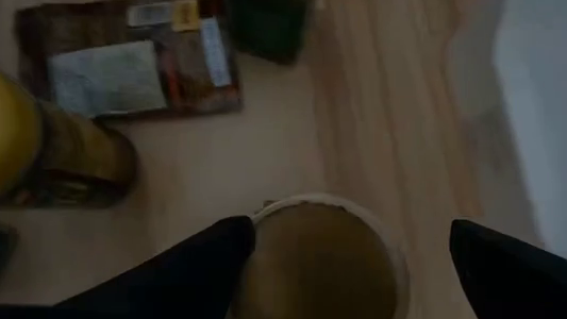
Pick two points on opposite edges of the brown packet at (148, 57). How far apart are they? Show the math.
Physical size ≈ 12.0 cm
Opposite edges: (19, 69), (232, 50)
Size in pixels = √((232 − 19)² + (69 − 50)²) = 214 px
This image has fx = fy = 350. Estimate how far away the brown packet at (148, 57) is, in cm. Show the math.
Depth = focal length × physical size ÷ size in pixels = 350 × 12.0 ÷ 214 = 19.6 cm
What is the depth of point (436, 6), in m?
0.24
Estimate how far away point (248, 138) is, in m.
0.21
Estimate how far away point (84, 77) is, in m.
0.19
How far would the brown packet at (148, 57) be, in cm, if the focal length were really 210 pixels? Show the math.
Depth = focal length × physical size ÷ size in pixels = 210 × 12.0 ÷ 214 = 11.8 cm
